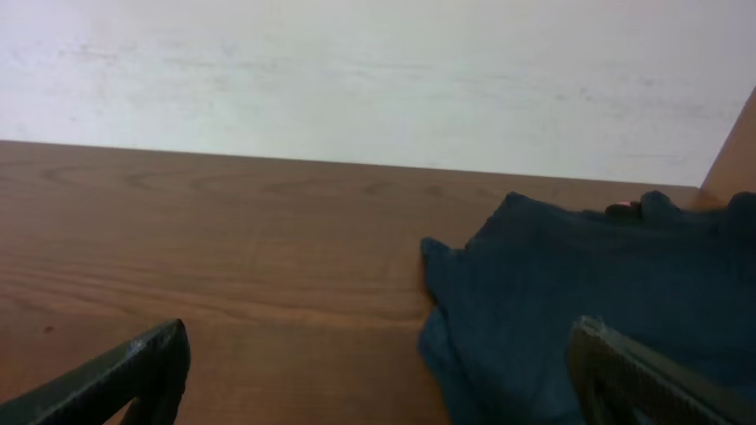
[request] To get my fingers lined up with the dark cloth at <650, 270>, which way and how far do I move sideways? Round it.
[reply] 21 centimetres to the right, more or less.
[request] Would moving the gripper 30 centimetres in its pointing direction leave it still before the dark cloth at <650, 270>? (yes/no)
[reply] no
